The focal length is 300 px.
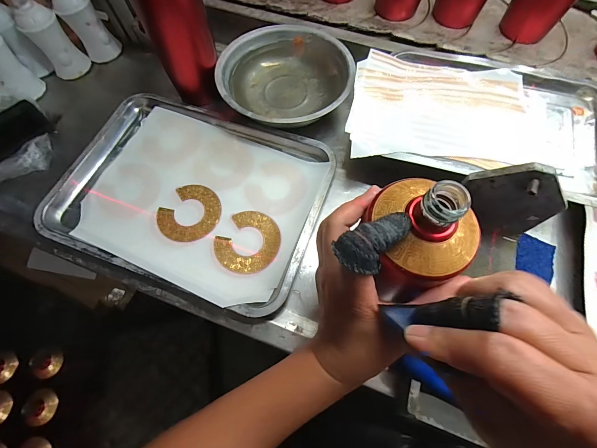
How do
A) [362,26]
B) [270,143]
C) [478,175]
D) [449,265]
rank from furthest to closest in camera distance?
1. [362,26]
2. [270,143]
3. [478,175]
4. [449,265]

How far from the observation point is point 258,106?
0.465 meters

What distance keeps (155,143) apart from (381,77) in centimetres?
34.5

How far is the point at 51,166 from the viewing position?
436 millimetres

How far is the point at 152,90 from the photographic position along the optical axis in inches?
22.54

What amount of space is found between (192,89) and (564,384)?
1.654 ft

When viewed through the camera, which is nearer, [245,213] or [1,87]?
[245,213]

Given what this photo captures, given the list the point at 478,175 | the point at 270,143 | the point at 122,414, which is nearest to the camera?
the point at 478,175

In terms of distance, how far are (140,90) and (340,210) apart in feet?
1.740

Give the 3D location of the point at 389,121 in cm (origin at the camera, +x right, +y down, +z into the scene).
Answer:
(12.0, -13.6, 39.3)

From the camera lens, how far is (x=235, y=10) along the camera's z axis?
522mm

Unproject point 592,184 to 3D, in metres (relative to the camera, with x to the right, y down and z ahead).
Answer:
(0.350, -0.047, 0.354)

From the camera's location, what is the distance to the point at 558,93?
0.417 meters

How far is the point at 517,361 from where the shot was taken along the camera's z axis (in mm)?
128

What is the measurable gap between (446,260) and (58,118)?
0.591 meters

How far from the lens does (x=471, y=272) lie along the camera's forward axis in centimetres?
35.6

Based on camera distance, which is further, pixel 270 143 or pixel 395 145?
pixel 270 143

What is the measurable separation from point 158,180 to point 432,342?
0.400 meters

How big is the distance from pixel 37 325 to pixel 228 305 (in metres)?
0.890

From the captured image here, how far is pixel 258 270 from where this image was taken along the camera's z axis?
1.205ft

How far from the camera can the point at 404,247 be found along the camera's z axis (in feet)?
0.654

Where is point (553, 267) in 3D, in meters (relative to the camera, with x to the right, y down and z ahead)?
(0.315, 0.054, 0.368)

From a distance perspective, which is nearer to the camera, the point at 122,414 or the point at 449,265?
the point at 449,265
